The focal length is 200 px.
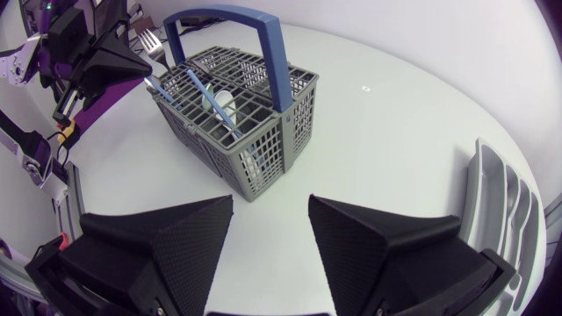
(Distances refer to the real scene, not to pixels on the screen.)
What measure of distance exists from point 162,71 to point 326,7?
60.0 cm

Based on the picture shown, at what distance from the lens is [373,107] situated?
356 mm

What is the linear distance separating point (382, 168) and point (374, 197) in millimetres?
52

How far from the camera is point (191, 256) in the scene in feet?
0.209

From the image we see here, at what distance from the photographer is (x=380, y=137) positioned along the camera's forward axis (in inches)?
12.15

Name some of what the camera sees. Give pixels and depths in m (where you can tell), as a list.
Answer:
- basket [262,144]: 0.197 m
- organizer [500,202]
- fork [150,39]: 0.234 m

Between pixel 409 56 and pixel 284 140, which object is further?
pixel 409 56

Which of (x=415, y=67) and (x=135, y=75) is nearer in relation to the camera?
(x=135, y=75)

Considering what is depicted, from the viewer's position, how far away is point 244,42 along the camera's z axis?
1.987ft

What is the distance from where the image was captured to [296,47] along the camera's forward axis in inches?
21.28

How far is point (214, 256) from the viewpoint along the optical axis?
9.0 centimetres

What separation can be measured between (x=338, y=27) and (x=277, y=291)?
0.749 metres

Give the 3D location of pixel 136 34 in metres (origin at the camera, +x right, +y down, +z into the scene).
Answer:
(-1.451, -1.207, 1.499)

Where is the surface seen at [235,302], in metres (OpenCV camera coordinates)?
(-0.043, 0.181, 0.179)

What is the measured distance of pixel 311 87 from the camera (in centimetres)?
22.0

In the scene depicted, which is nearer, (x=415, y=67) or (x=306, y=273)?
(x=306, y=273)

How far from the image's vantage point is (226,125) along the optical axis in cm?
19.0

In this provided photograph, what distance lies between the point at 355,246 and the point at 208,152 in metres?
0.199
